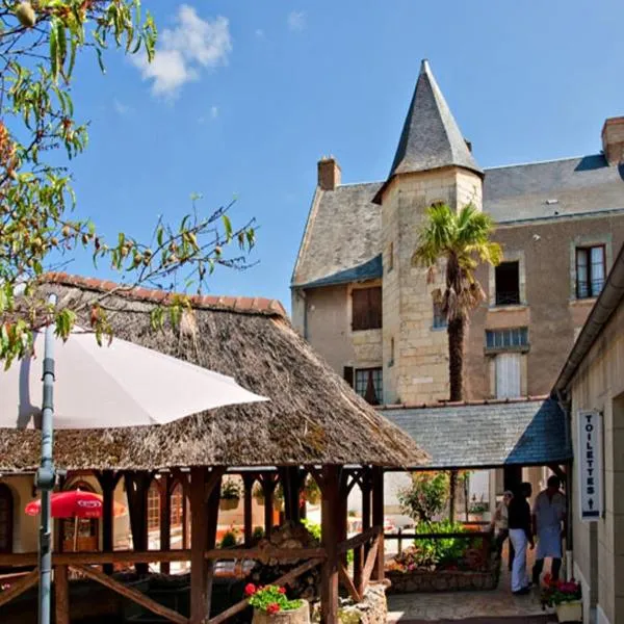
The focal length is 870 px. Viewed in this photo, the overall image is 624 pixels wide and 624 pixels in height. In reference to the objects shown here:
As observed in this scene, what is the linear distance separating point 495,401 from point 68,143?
11.9 metres

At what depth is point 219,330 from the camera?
10.4 m

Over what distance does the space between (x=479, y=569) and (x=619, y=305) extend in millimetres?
8913

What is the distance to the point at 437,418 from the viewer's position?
599 inches

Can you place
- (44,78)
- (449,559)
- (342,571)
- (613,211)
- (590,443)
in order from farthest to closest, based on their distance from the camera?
(613,211) → (449,559) → (342,571) → (590,443) → (44,78)

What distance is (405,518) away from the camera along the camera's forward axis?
80.4 ft

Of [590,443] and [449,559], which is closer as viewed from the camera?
[590,443]

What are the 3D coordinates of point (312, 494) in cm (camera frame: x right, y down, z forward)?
(1, 522, 2489)

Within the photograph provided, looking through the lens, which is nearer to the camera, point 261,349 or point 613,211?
point 261,349

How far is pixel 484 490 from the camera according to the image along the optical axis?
2612cm

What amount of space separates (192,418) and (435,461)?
645 centimetres

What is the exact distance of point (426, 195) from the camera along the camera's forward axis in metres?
26.0

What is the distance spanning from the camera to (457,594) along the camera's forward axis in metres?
13.5

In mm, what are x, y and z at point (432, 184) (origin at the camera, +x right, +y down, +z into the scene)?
(3595, -3813, 26047)

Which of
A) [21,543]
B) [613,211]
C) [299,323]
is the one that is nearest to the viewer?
[21,543]

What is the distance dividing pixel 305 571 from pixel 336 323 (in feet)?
64.1

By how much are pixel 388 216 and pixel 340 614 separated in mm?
18492

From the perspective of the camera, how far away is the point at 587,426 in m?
8.35

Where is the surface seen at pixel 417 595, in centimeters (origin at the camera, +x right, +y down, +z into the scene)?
(165, 444, 1364)

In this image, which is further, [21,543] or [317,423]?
[21,543]

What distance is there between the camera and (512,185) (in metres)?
28.4

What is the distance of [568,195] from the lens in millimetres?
26781

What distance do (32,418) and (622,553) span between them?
486cm
